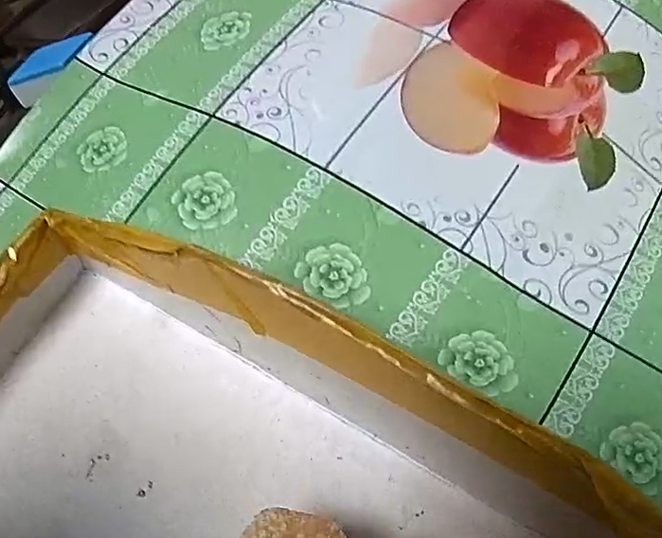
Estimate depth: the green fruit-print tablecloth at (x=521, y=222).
~175 millimetres
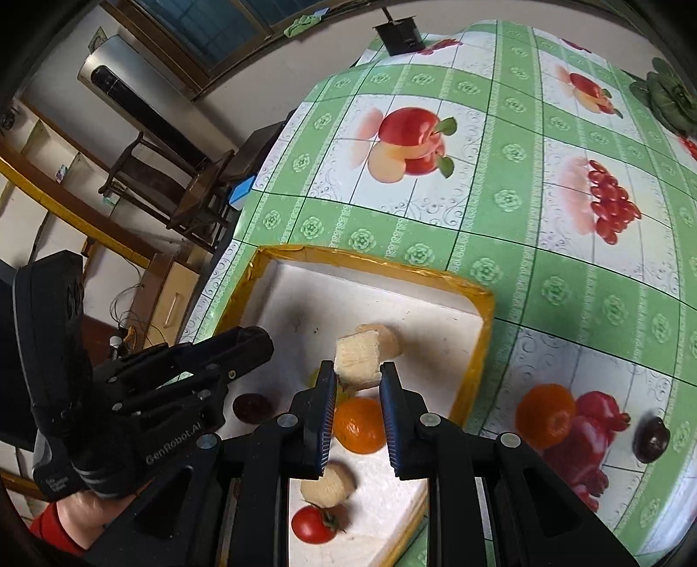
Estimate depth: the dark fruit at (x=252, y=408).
~176 millimetres
